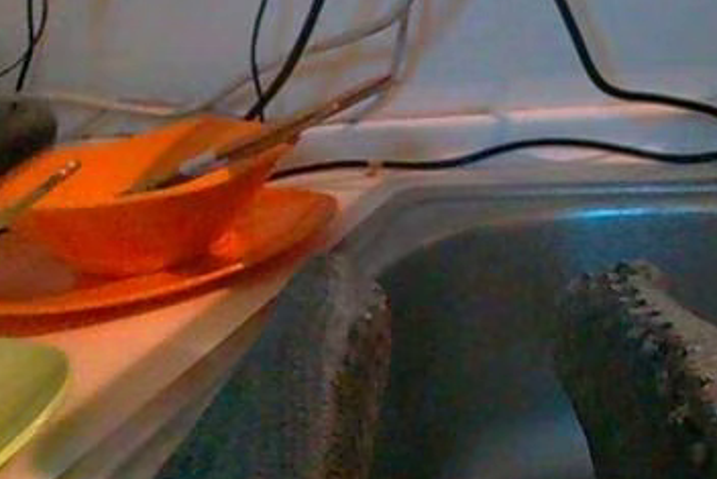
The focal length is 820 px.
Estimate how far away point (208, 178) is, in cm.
42.1
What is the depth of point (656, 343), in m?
0.078
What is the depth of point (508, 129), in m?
0.583
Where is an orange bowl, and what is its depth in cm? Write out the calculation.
Location: (104, 231)
Opposite edges: (14, 228), (267, 175)
Span in pixels = sqrt((267 - 14)**2 + (228 - 175)**2) = 258 px
Physical span ~ 13.3 cm
Distance from the camera = focal length * physical span / span in pixels = 820 * 13.3 / 258 = 42.3 cm
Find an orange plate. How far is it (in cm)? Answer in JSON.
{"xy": [13, 280], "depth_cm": 46.9}
